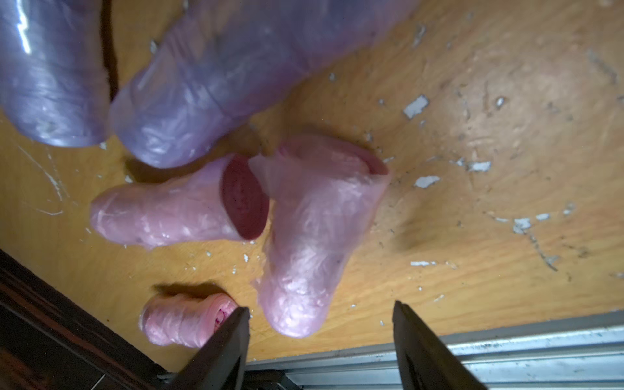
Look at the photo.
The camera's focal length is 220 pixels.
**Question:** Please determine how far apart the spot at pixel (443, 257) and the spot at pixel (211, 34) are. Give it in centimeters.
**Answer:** 12.5 centimeters.

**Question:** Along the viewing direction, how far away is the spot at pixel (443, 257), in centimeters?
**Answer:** 10.8 centimeters.

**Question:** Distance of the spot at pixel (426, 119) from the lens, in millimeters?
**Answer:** 81 millimeters.

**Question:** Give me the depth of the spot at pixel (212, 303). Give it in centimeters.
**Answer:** 18.0 centimeters.

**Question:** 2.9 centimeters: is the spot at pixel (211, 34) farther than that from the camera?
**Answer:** Yes.

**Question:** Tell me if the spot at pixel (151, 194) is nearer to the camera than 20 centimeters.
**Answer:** Yes.

